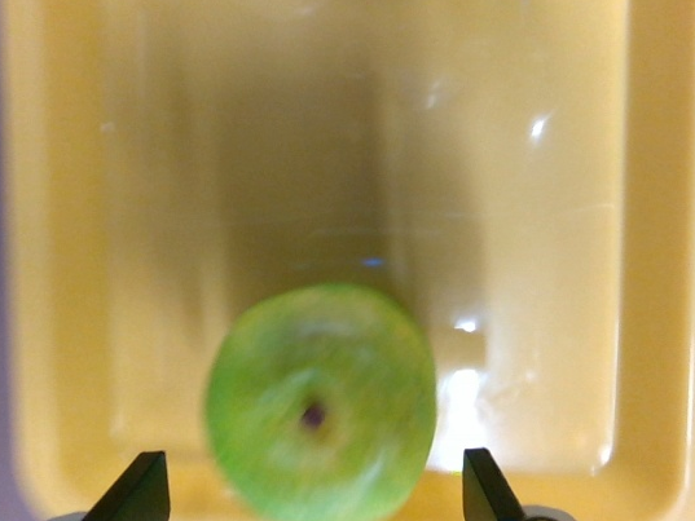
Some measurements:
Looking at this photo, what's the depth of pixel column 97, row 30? 8.2 inches
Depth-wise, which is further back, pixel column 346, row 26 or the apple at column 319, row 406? pixel column 346, row 26
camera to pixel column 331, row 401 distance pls 5.5 inches
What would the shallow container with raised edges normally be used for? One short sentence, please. It is normally used for holding or carrying things.
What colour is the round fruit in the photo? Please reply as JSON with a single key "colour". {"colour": "green"}
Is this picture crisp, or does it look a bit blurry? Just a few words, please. A bit blurry
